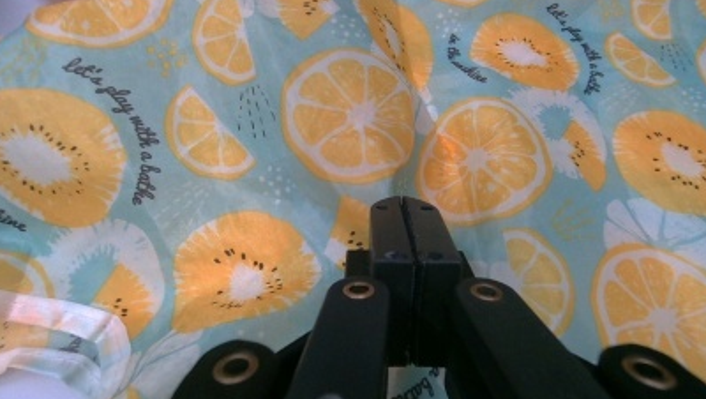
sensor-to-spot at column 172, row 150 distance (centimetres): 12.4
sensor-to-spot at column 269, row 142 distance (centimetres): 12.2
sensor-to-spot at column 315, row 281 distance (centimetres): 10.7
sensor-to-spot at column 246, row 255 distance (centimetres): 11.1
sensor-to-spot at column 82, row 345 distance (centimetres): 9.8
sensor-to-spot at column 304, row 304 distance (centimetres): 10.2
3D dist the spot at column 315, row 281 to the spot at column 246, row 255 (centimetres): 2.2
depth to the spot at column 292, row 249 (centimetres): 11.3
